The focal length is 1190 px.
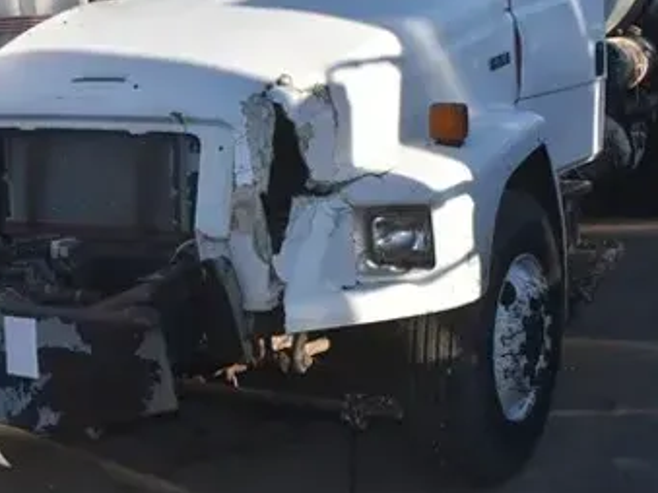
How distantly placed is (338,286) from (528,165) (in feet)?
3.91

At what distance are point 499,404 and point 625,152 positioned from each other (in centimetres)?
343

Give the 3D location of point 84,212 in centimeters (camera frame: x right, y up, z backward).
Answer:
(-80, 11, -387)

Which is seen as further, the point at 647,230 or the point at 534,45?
the point at 647,230

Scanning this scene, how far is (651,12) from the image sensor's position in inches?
316

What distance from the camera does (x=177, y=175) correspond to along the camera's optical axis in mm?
3693

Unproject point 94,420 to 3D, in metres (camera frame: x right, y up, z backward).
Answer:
(-0.65, -0.48, -3.32)

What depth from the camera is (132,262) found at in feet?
12.5

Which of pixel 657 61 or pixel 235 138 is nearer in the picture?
pixel 235 138

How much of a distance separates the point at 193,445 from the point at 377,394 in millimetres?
1111

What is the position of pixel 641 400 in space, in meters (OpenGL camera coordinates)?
(1.31, -0.64, -5.07)

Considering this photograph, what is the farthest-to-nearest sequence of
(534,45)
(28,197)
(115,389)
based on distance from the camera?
1. (534,45)
2. (28,197)
3. (115,389)

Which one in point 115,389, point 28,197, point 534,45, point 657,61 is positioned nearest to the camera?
point 115,389

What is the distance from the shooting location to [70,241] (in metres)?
3.85

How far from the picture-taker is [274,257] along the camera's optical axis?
3.53 meters

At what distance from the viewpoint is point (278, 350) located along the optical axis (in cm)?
377

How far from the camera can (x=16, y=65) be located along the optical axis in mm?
4049

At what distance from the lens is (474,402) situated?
388 centimetres

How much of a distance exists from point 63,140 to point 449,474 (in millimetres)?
1698

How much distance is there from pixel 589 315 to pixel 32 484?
10.2 ft

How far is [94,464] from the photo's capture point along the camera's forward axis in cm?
463

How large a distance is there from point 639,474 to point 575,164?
1509mm

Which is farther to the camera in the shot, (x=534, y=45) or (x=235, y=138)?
(x=534, y=45)
